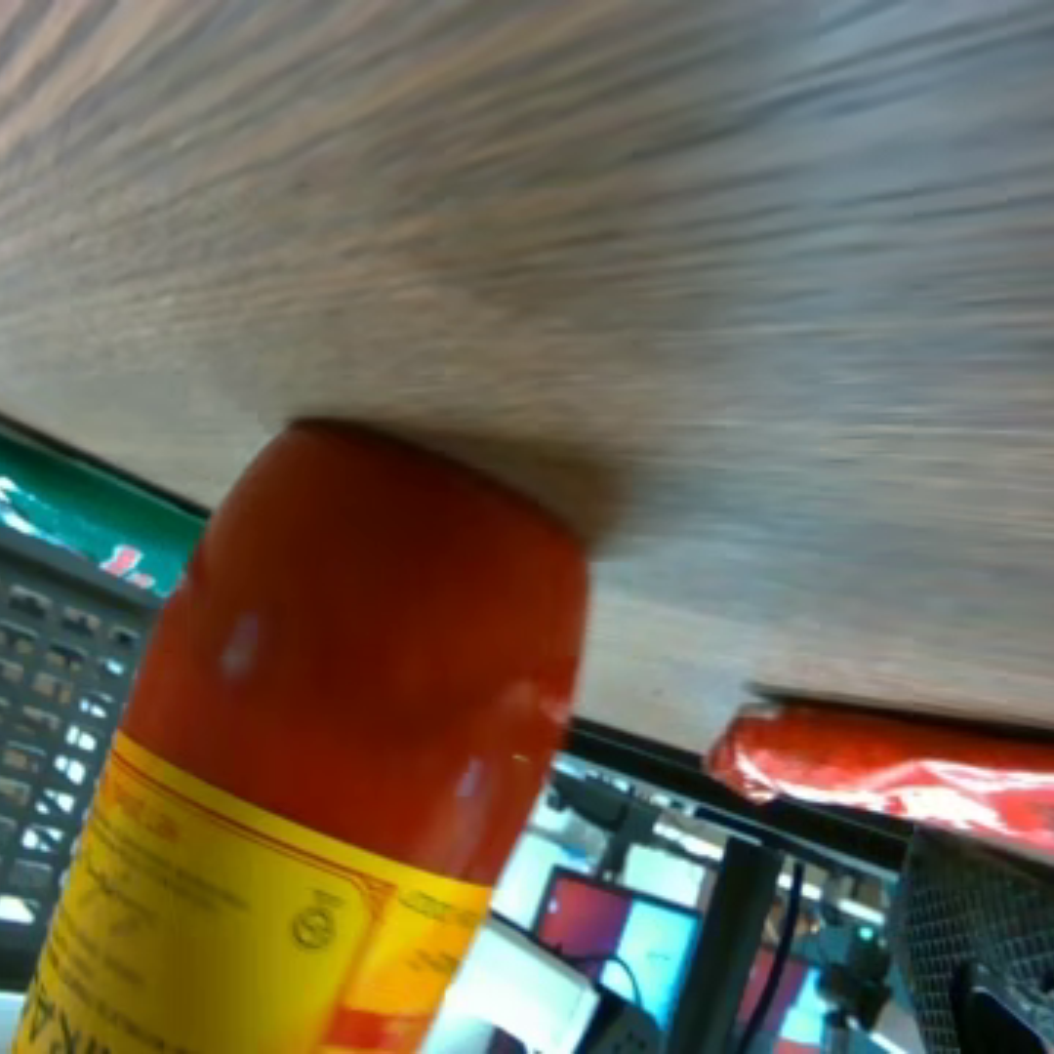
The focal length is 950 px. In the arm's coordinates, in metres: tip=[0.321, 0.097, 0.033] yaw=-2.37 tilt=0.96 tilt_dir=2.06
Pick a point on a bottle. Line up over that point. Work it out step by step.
Bottle: at (344, 721)
Spot straight below the gripper: (597, 453)
Gap right in the image ≈ -0.015 m
Gap up in the image ≈ -0.017 m
Image right, in the arm's axes = (cos(yaw), sin(yaw)) = (cos(-2.37), sin(-2.37)) = (-0.717, -0.697)
Image up, in the arm's axes = (-sin(yaw), cos(yaw)) = (0.697, -0.717)
Move = gap right × image right + gap up × image up = -0.015 × (-0.717, -0.697) + (-0.017) × (0.697, -0.717) = (-0.001, 0.023) m
Goal = tip + move = (0.321, 0.097) + (-0.001, 0.023) = (0.320, 0.120) m
Length of the move = √((-0.001)² + 0.023²) = 0.023 m
Lined up to begin with (within 0.02 m)? 0.023 ≥ 0.02, so no
